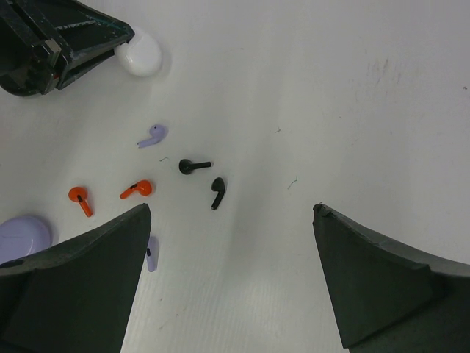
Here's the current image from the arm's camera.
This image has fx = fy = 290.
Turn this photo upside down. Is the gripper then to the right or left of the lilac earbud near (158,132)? Left.
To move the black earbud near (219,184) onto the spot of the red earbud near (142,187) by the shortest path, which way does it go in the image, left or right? Left.
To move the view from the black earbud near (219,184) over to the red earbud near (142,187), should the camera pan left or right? Left.
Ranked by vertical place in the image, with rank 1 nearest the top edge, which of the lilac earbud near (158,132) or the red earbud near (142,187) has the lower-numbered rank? The lilac earbud.
